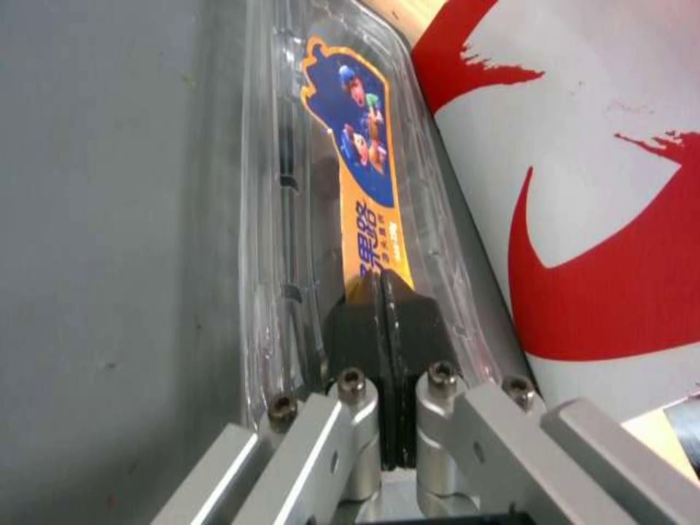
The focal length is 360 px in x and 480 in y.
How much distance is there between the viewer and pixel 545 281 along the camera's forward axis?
0.241 metres

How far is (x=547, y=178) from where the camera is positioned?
241 millimetres

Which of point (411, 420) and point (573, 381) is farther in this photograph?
point (573, 381)

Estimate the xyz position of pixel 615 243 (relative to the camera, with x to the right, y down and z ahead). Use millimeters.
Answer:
(157, -9, 210)

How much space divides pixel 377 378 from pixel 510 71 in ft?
0.780

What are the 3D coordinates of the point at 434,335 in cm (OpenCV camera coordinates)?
(2.7, 1.7, 11.3)

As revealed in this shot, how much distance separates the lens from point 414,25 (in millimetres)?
362

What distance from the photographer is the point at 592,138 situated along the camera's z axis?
0.221 m

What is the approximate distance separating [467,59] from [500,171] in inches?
3.05

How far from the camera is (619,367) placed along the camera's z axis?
0.206 meters

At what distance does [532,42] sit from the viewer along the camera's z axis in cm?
24.9

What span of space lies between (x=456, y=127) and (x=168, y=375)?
26.6 cm

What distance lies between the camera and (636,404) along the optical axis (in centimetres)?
19.9

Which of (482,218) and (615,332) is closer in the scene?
(615,332)

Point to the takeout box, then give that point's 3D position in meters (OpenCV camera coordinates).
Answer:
(364, 183), at (0.007, -0.028, 0.166)

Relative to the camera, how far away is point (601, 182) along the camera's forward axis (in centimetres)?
21.7

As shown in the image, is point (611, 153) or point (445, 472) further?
point (611, 153)

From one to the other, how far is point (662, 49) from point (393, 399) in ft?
0.721
